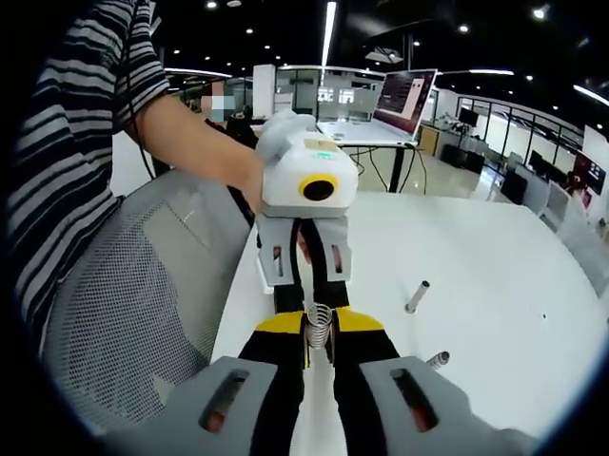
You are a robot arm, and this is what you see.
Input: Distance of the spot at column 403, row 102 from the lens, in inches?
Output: 20.4
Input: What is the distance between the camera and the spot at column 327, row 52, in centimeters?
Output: 389.2
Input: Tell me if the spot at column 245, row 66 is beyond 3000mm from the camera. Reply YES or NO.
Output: YES
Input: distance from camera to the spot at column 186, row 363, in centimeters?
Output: 16.7
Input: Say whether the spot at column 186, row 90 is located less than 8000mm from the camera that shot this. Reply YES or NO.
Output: YES
